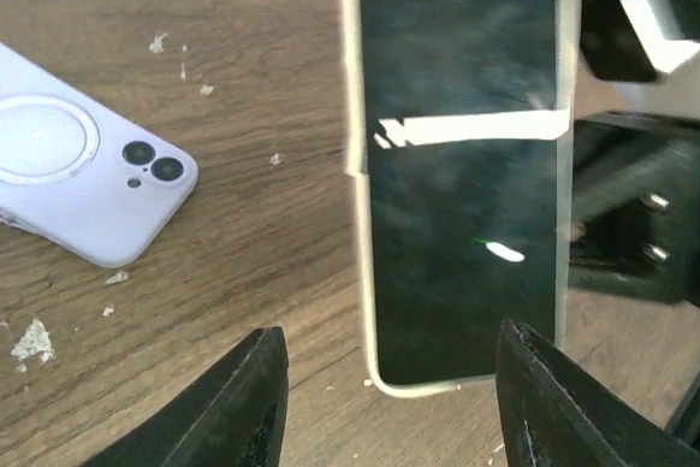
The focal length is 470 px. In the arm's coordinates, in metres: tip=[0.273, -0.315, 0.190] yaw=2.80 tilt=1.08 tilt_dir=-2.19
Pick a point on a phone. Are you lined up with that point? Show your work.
Phone: pixel (92, 183)
Spot straight below the gripper: (224, 432)
Error right in the image: about -0.091 m
Error up in the image: about 0.110 m
Image right, in the arm's axes = (cos(yaw), sin(yaw)) = (cos(2.80), sin(2.80)) = (-0.942, 0.335)
Image up, in the arm's axes = (-sin(yaw), cos(yaw)) = (-0.335, -0.942)
Move = error right * image right + error up * image up = -0.091 * (-0.942, 0.335) + 0.110 * (-0.335, -0.942) = (0.049, -0.134) m
New position = tip + move = (0.273, -0.315) + (0.049, -0.134) = (0.322, -0.449) m
Distance to move = sqrt(0.049^2 + (-0.134)^2) = 0.143 m
Lined up (within 0.02 m)? 0.143 >= 0.02, so no
